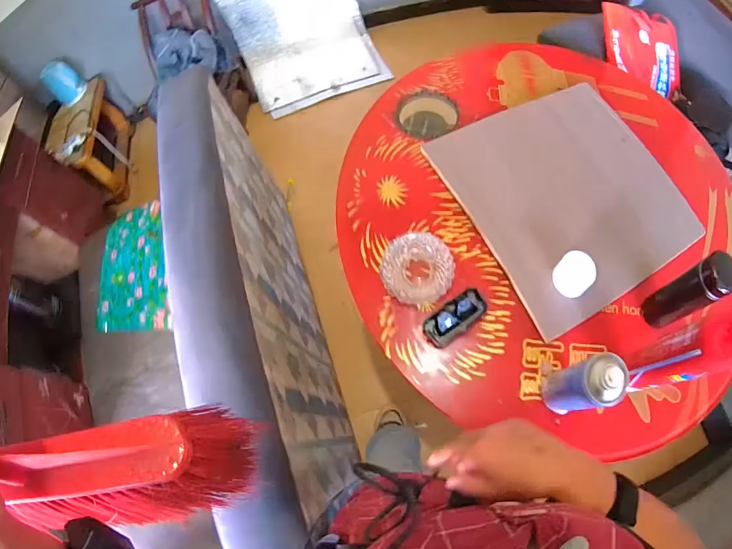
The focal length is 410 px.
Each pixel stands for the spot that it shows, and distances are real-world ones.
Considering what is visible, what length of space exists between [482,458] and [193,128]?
30.50 inches

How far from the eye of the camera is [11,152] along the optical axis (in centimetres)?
88.5

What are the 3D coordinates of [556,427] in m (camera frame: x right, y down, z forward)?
(0.308, 0.236, 0.561)

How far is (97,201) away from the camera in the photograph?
132.7 cm

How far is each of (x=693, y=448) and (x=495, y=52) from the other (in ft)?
4.050

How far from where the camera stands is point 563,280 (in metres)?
0.609

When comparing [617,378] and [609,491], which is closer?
[609,491]

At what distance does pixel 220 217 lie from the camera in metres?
0.682

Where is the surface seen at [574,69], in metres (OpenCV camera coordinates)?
(0.523, -0.519, 0.822)

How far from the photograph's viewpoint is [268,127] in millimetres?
2134

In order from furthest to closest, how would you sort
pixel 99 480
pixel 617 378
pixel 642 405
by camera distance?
1. pixel 642 405
2. pixel 617 378
3. pixel 99 480

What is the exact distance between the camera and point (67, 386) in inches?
38.30

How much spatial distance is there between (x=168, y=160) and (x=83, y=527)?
2.312 feet

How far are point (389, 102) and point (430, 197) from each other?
263 millimetres

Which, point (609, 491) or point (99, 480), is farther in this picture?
point (609, 491)

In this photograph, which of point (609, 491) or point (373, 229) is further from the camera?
point (373, 229)

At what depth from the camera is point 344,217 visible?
759mm

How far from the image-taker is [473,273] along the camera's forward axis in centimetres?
66.5

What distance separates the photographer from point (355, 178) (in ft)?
2.550

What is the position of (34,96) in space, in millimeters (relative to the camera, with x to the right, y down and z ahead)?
(-1542, -907, 1311)

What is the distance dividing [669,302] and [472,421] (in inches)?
16.97

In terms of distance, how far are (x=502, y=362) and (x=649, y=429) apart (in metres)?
0.300

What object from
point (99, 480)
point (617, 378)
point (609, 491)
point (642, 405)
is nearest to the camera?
point (99, 480)
